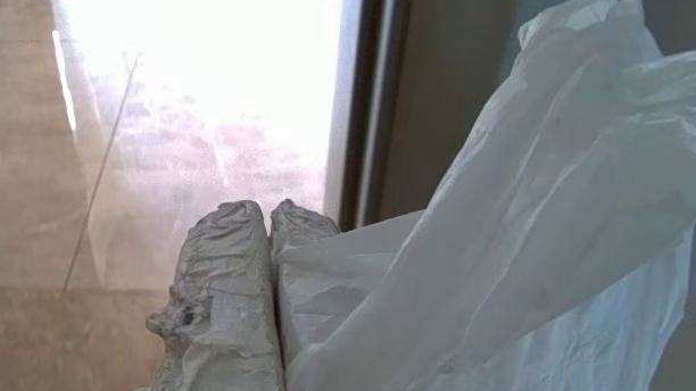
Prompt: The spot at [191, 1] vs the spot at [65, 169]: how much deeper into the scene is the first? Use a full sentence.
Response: Seen from the camera, the spot at [191, 1] lies further off than the spot at [65, 169] by about 0.59 m.

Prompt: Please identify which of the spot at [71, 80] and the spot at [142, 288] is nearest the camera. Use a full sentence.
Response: Looking at the spot at [71, 80] and the spot at [142, 288], what sits nearer the lens is the spot at [142, 288].

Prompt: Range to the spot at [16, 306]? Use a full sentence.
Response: The spot at [16, 306] is at a depth of 1.00 m.

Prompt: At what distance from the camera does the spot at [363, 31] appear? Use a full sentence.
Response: The spot at [363, 31] lies at roughly 0.64 m from the camera.

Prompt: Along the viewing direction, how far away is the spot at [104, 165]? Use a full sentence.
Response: The distance from the camera to the spot at [104, 165] is 1.29 m.

